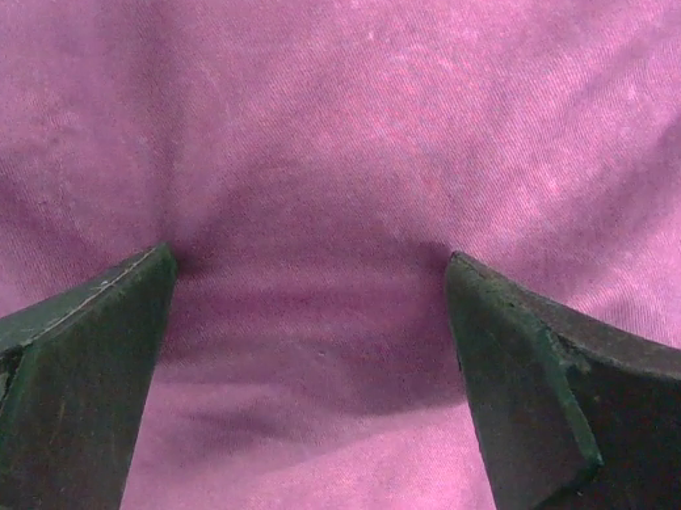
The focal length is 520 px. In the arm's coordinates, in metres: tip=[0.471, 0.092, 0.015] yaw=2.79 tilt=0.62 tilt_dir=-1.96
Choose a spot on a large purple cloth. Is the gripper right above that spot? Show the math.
Large purple cloth: at (316, 84)
Spot straight below the gripper: (305, 263)
Gap right in the picture ≈ 0.003 m
Gap up in the picture ≈ 0.051 m
Picture right, in the arm's axes = (cos(yaw), sin(yaw)) = (cos(2.79), sin(2.79)) = (-0.939, 0.344)
Picture up, in the arm's axes = (-sin(yaw), cos(yaw)) = (-0.344, -0.939)
Move = gap right × picture right + gap up × picture up = 0.003 × (-0.939, 0.344) + 0.051 × (-0.344, -0.939) = (-0.020, -0.047) m
Goal = tip + move = (0.471, 0.092) + (-0.020, -0.047) = (0.451, 0.045) m
Distance to move = √((-0.020)² + (-0.047)²) = 0.051 m
Lined up (within 0.02 m)? 0.051 ≥ 0.02, so no
